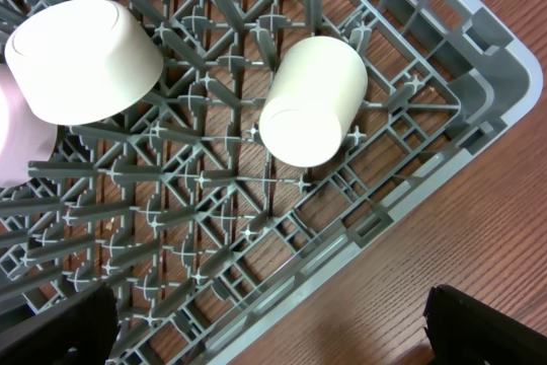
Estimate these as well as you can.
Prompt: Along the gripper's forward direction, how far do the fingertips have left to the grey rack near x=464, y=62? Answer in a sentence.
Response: The fingertips would come level with the grey rack near x=464, y=62 after a forward move of 20.4 centimeters.

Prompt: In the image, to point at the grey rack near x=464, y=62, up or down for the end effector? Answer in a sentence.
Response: In the wrist camera frame, the gripper points at the grey rack near x=464, y=62 by going up.

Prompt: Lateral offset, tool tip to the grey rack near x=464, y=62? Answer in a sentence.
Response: Measured left/right from the fingertips, the grey rack near x=464, y=62 sits 15.2 centimeters to the right.

